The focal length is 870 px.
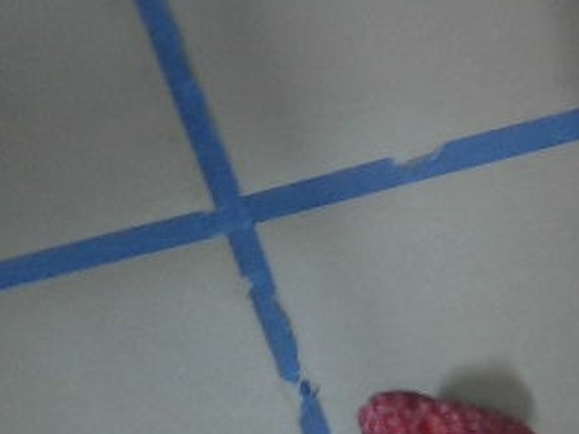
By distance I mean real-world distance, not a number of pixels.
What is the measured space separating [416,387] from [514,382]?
33 mm

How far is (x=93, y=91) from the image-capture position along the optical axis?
27.4cm

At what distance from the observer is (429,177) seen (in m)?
0.265

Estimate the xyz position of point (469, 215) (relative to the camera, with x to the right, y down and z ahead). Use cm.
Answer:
(5.6, -0.1, 26.7)

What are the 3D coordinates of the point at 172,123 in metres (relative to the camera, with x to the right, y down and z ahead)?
(-0.035, -0.029, 0.273)

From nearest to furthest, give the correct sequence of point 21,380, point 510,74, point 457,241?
point 510,74 → point 457,241 → point 21,380

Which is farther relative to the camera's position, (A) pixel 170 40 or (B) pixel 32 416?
(B) pixel 32 416

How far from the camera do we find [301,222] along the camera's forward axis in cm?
27.7

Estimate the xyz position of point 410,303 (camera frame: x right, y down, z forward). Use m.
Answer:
(0.039, 0.028, 0.281)

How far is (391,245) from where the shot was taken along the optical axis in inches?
10.82

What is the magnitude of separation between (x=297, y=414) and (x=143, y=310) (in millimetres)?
63

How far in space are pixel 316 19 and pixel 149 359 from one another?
129 mm

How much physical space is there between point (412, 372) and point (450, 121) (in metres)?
0.087

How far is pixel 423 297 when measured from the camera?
27.9 centimetres

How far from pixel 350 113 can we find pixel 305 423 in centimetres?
11.1

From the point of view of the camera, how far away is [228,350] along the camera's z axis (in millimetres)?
298

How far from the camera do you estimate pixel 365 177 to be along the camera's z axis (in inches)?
10.56

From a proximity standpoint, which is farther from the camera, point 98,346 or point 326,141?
point 98,346

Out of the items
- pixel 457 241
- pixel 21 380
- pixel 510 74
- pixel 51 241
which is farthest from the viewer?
pixel 21 380

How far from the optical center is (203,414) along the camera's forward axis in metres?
0.309

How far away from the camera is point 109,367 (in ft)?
1.011

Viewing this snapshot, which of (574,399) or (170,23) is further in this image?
(574,399)

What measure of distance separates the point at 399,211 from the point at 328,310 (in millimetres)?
42
